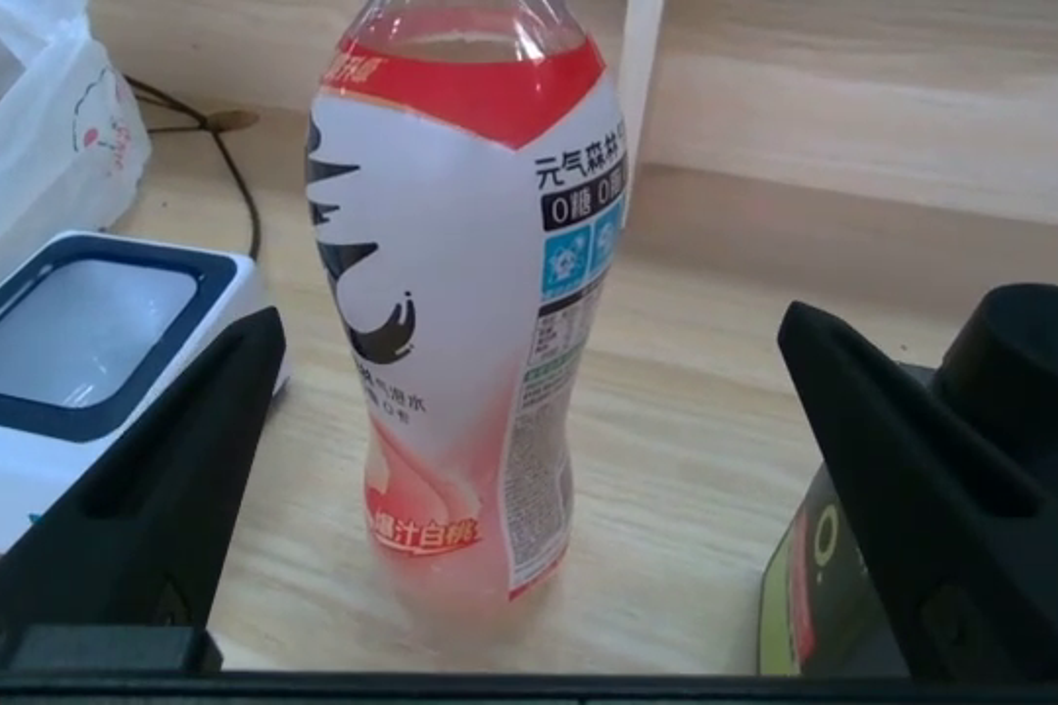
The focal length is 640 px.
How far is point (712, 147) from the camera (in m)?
0.453
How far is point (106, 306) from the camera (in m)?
0.248
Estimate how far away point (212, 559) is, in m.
0.090
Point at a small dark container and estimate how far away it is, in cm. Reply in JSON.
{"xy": [1041, 373], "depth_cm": 11.0}
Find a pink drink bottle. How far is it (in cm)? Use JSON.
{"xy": [451, 294], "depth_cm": 11.5}
